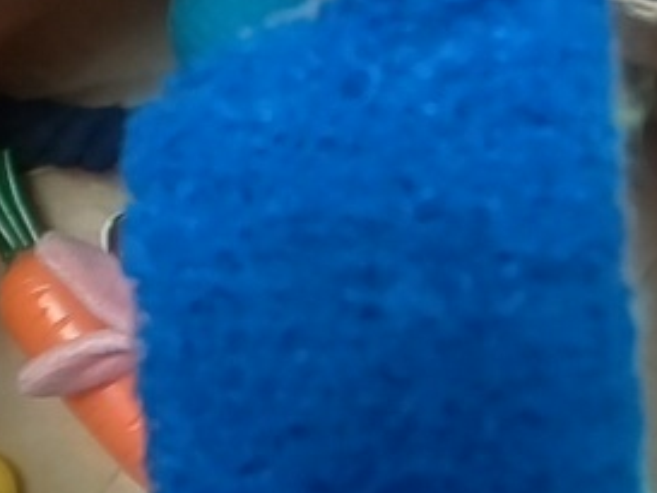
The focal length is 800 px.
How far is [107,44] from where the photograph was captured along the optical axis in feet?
0.703

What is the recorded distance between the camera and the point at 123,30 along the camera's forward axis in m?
0.212

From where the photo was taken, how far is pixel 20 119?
21.5 cm

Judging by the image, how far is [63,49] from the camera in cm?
21.5

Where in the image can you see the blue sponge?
(400, 349)

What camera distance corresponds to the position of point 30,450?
0.219m

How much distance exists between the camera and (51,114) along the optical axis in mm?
214
